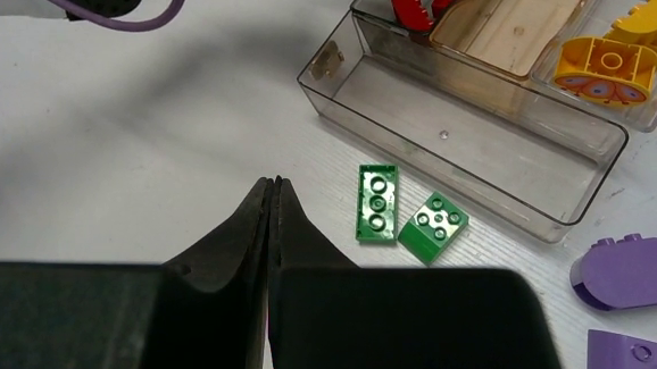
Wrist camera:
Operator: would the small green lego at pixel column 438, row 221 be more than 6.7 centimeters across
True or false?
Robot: False
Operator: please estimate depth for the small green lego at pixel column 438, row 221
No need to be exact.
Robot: Around 34 centimeters
